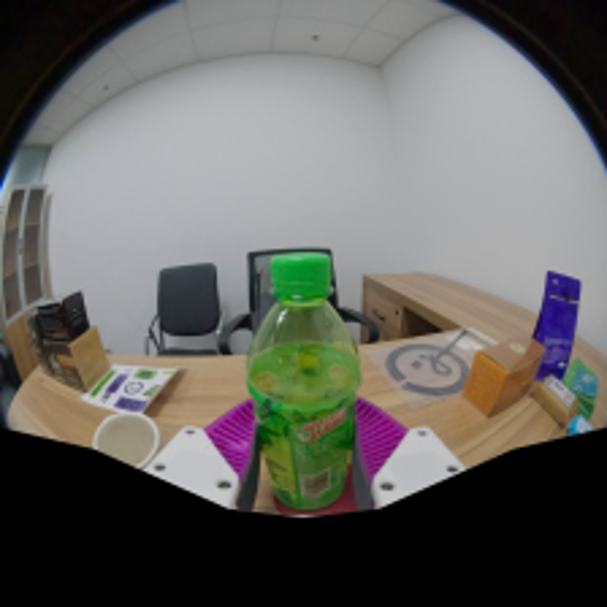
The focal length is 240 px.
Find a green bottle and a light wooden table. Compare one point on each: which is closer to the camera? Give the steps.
Green bottle: at (307, 402), depth ≈ 9.0 cm
Light wooden table: at (204, 396), depth ≈ 30.2 cm
Comparison: 9.0 < 30.2
Closer: green bottle
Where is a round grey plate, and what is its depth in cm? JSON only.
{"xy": [426, 361], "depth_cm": 37.0}
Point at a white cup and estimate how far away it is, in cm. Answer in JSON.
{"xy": [126, 432], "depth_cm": 14.0}
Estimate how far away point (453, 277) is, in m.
1.10
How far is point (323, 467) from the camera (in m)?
0.10
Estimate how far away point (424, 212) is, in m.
1.26
